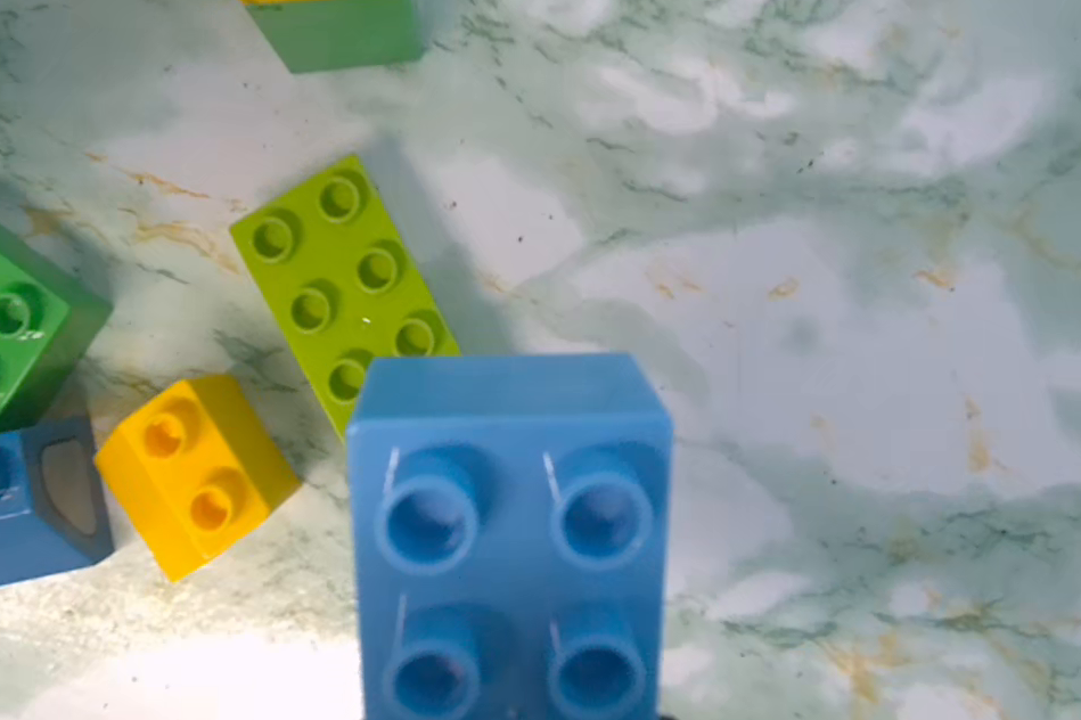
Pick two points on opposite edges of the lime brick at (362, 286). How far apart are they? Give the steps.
Actual span ≈ 3.1 cm
Opposite edges: (282, 329), (412, 260)
Apparent span = √((412 − 282)² + (329 − 260)²) = 147 px
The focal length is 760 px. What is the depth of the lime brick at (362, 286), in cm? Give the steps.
Distance = focal length × actual span ÷ apparent span = 760 × 3.1 ÷ 147 = 16.0 cm
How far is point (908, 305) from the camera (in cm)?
18.8
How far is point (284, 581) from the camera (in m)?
0.182
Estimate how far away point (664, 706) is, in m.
0.185
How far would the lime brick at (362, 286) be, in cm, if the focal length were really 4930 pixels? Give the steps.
Distance = focal length × actual span ÷ apparent span = 4930 × 3.1 ÷ 147 = 104.0 cm
